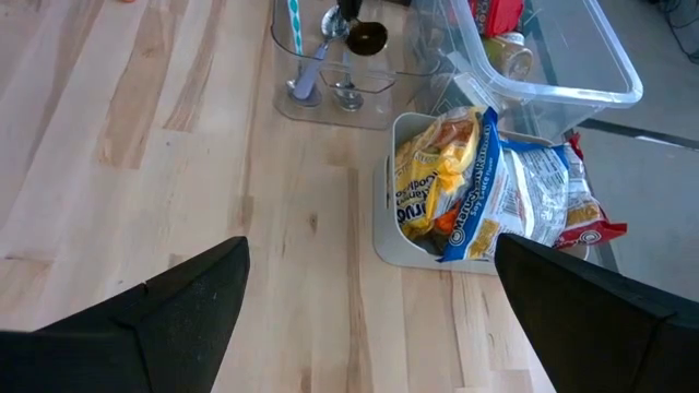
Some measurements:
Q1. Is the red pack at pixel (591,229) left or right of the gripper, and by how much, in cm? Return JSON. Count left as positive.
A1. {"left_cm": -20.7}

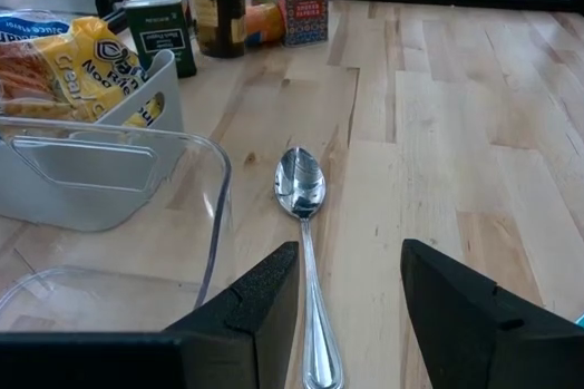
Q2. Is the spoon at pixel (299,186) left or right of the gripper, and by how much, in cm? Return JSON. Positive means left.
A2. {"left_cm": 2.5}

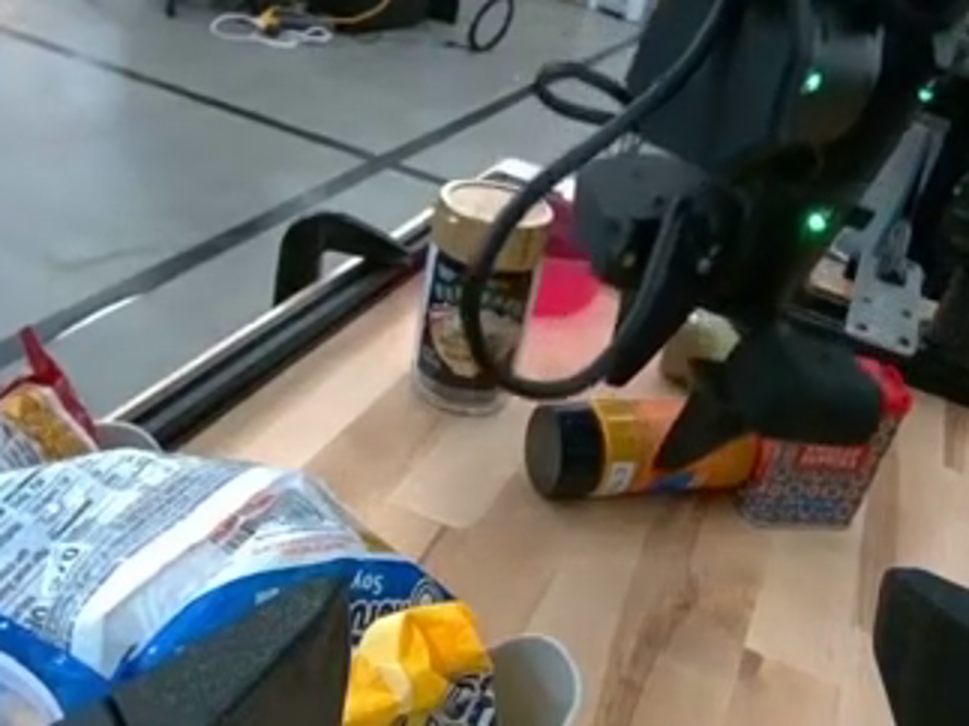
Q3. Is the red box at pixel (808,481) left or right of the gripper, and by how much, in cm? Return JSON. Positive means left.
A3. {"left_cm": -12.9}

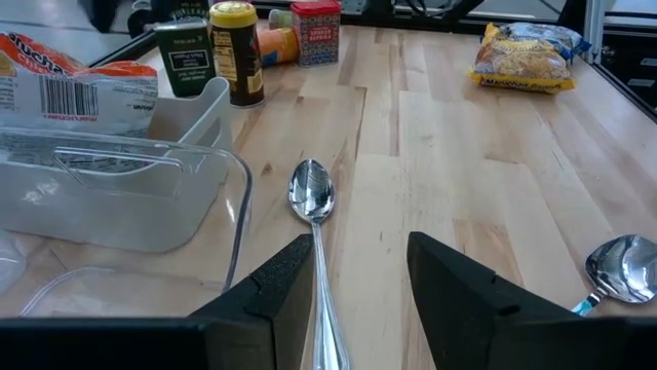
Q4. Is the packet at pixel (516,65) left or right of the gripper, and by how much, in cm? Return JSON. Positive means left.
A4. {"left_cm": -23.6}

